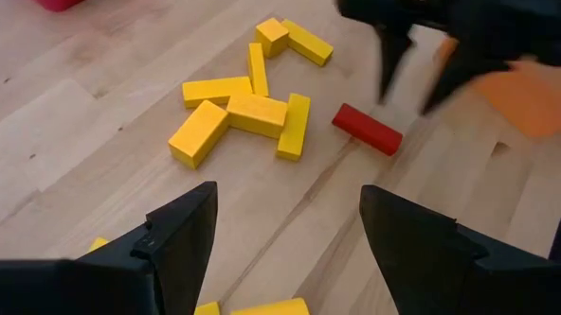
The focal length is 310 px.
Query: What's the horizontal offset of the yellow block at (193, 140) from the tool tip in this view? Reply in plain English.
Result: The arm's lateral step to align the jaws with the yellow block at (193, 140) is 7.4 cm to the left.
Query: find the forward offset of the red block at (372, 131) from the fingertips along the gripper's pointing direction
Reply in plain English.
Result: To be level with the red block at (372, 131), the gripper must still advance 22.6 cm.
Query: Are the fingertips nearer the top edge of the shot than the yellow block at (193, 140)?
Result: No.
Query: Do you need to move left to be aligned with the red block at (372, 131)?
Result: No
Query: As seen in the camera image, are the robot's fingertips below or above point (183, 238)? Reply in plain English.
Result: The robot's fingertips appear above point (183, 238) in the camera image.
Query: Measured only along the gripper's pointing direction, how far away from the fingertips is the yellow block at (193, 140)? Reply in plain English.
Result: Looking down the gripper's axis, the fingertips are behind the yellow block at (193, 140) by 18.1 cm.
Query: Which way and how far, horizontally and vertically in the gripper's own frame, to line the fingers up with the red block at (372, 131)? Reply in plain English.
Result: The in-plane displacement from the gripper axis to the red block at (372, 131) amounts to 11.2 cm to the right and 4.3 cm down.
